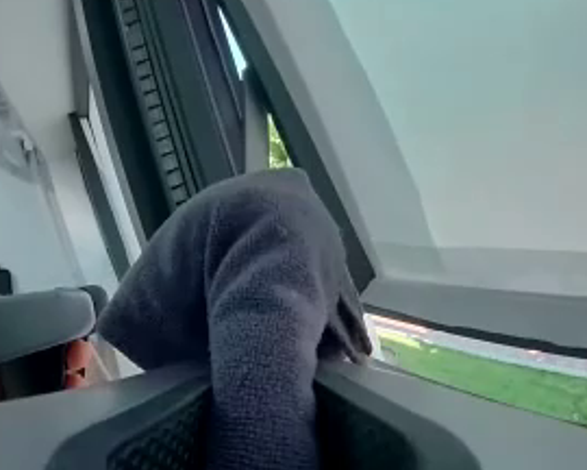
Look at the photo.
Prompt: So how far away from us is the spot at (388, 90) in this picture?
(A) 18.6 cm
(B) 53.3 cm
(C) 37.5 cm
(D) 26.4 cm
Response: D

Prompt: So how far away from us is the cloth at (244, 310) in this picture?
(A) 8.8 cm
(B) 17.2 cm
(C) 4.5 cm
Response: A

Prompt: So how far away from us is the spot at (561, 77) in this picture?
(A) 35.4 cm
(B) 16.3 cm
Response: B

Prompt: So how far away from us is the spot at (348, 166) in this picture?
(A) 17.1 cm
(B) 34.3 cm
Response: B

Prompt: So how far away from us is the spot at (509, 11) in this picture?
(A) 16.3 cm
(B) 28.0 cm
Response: A

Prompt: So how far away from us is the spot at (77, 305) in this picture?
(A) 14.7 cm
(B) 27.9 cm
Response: A

